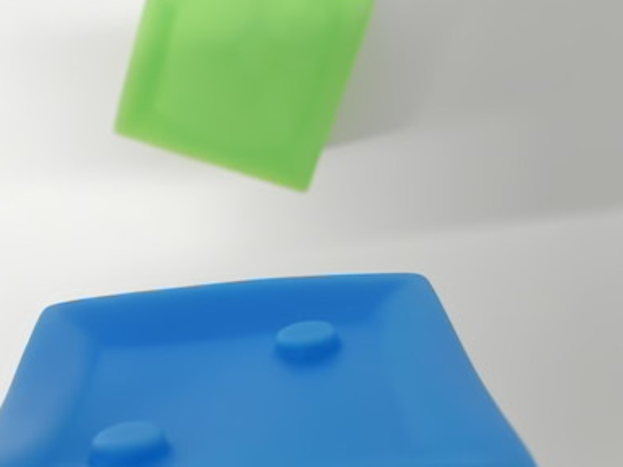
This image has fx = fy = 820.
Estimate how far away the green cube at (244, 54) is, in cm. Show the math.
Real size ≈ 5.3 cm
Edge pixels: (141, 21), (344, 86)
Apparent size = √((344 - 141)² + (86 - 21)²) = 213 px
Depth = focal length · real size / apparent size = 820 · 5.3 / 213 = 20.4 cm
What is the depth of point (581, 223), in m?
0.269
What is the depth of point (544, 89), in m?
0.256
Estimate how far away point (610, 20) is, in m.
0.250
